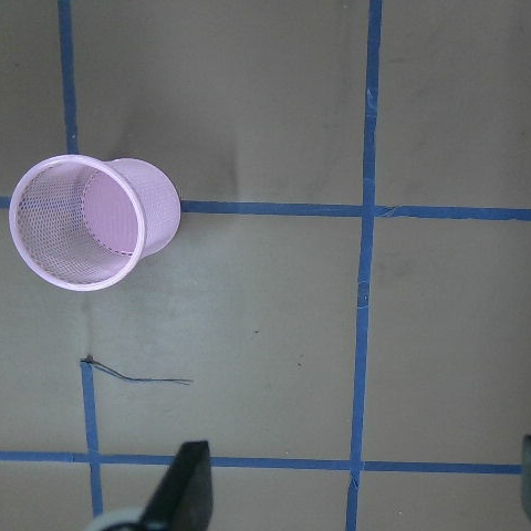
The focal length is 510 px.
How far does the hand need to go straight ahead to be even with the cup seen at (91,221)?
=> approx. 11.0 in
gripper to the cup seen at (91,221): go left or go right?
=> left
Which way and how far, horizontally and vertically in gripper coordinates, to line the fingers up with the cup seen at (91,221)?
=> left by 8.3 in and up by 2.7 in
